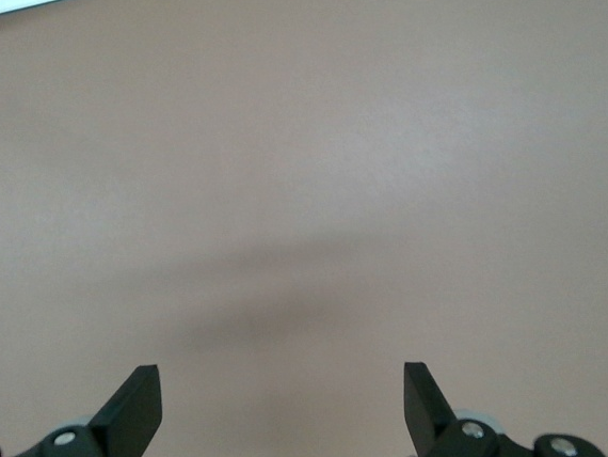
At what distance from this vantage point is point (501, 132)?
54.4cm

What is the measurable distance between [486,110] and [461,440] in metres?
0.532

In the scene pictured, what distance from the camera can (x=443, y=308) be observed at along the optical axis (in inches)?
22.59

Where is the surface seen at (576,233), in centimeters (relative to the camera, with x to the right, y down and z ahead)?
(36.7, 0.6, 54.6)

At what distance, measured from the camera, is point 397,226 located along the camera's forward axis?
572mm

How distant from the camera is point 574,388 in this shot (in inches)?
22.10

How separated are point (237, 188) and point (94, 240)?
0.234 m

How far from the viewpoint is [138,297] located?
0.619 metres

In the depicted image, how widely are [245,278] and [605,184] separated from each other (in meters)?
0.505

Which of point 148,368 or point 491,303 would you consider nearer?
point 148,368

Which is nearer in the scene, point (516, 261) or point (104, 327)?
point (516, 261)

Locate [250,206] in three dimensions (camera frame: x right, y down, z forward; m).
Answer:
(-0.077, -0.031, 0.592)

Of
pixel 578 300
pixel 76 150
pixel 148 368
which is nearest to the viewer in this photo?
pixel 148 368

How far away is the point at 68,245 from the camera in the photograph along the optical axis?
62.6 centimetres

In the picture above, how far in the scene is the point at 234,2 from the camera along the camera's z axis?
58.0 centimetres

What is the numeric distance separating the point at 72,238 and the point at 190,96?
28.0cm

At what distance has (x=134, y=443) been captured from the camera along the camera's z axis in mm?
131

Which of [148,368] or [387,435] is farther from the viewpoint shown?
[387,435]

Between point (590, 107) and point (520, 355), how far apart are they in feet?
1.133

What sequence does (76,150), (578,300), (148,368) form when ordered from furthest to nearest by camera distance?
1. (76,150)
2. (578,300)
3. (148,368)

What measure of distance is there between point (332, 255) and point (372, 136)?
0.576ft

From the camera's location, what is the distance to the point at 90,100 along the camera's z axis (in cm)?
61.1

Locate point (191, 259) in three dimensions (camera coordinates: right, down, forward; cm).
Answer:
(-16.4, 4.6, 60.7)
